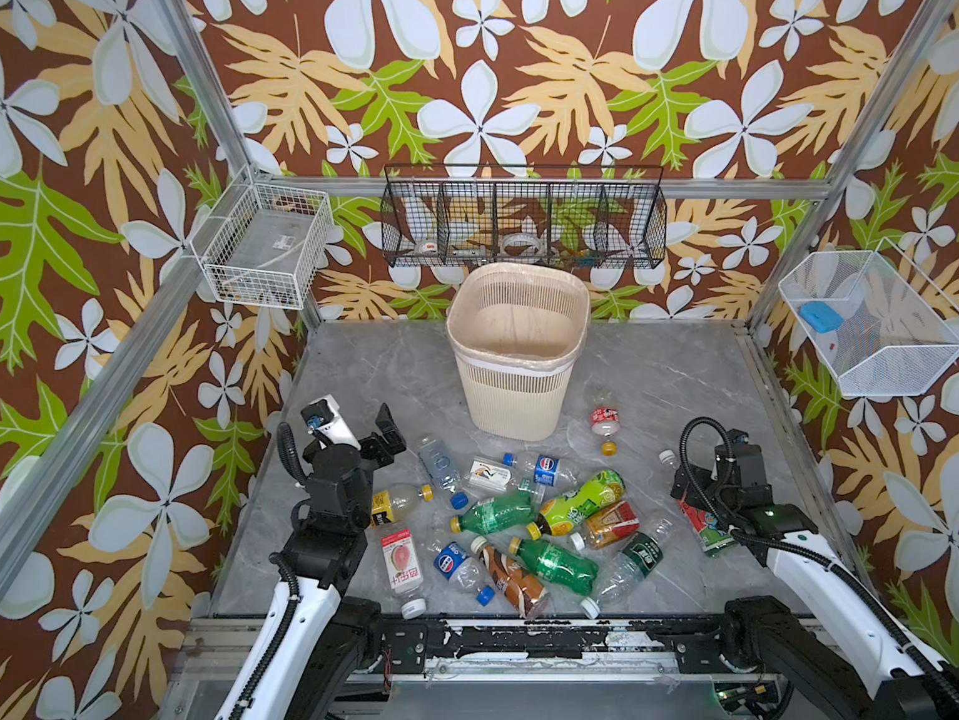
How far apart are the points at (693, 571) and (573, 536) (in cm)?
22.9
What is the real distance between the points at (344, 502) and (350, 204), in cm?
69.3
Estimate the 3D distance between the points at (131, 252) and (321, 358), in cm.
52.5
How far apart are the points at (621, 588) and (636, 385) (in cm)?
47.7
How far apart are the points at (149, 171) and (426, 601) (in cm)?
81.2
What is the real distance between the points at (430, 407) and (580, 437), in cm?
35.1
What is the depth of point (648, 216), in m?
0.973
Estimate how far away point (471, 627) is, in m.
0.785
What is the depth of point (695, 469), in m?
0.785
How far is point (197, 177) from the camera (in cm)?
79.9
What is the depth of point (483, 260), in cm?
93.5
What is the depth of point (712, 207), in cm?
99.6
